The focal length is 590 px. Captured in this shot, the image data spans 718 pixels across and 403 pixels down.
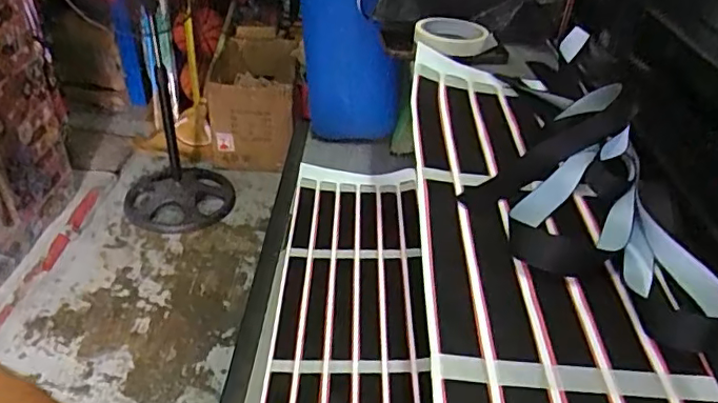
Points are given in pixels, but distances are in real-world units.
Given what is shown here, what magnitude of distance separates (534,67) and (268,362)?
497 mm

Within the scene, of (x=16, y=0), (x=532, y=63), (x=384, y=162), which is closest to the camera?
(x=532, y=63)

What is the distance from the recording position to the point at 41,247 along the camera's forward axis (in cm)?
202.3

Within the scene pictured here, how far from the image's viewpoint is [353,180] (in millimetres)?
1056

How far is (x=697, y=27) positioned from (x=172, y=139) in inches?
82.46

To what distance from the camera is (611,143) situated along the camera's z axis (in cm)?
51.6

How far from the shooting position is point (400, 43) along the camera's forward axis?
0.831 m

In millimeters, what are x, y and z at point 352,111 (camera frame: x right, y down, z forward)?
(-15, -195, 1273)

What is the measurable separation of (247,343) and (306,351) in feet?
0.286

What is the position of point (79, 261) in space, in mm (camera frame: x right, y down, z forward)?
(-971, 209, 2064)

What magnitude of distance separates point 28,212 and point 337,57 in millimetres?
1393

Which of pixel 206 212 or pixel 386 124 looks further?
pixel 206 212

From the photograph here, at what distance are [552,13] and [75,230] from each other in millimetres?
1929

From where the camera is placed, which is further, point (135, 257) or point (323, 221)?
point (135, 257)

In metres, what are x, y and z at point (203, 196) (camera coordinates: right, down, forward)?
(-0.616, -0.021, 2.351)

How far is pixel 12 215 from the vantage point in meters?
1.866

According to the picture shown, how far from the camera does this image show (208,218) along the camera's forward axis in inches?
89.30

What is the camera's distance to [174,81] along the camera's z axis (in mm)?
2784

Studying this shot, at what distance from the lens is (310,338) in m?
0.747

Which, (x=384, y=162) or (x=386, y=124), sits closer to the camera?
(x=384, y=162)

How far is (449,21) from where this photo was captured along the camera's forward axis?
2.646ft

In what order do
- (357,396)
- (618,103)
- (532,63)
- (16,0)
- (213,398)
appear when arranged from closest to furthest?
(618,103), (357,396), (532,63), (213,398), (16,0)

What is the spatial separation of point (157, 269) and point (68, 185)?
1.803ft
